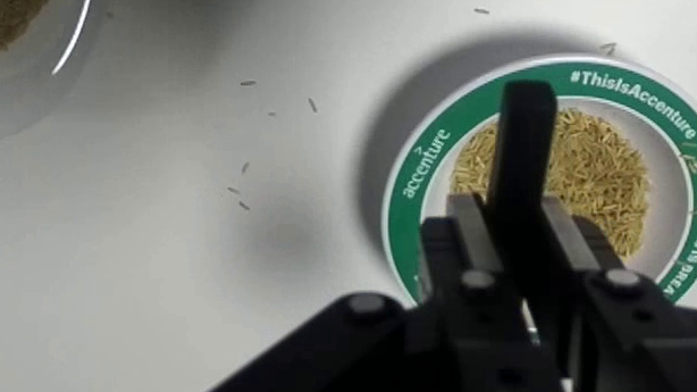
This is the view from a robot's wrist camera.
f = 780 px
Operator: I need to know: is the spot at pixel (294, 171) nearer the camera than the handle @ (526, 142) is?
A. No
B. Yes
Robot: A
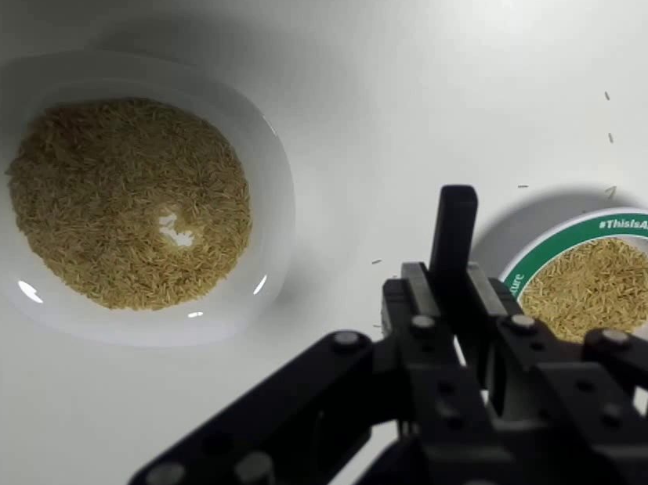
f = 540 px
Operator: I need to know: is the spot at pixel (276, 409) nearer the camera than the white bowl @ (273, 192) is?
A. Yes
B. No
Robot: A
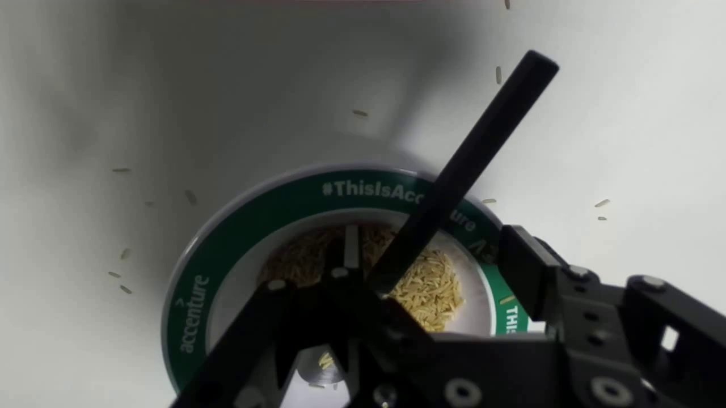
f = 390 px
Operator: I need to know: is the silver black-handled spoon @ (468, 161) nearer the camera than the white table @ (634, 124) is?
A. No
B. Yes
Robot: B
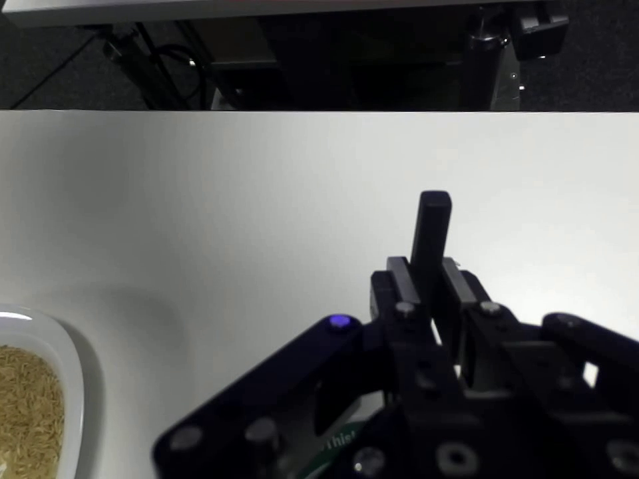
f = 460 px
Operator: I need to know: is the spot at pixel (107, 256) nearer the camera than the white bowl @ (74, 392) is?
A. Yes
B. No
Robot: B
